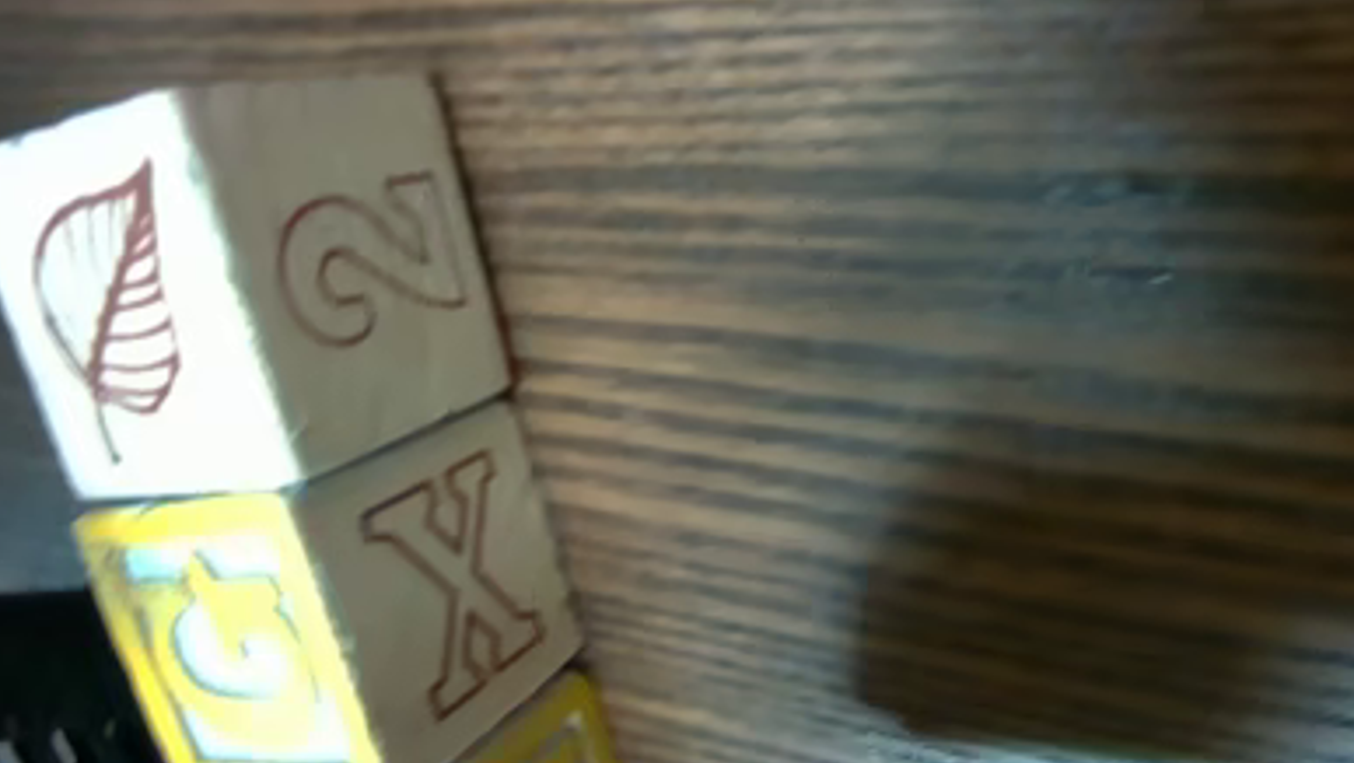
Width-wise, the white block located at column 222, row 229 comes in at 39 millimeters.
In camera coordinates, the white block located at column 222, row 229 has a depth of 83 millimeters.
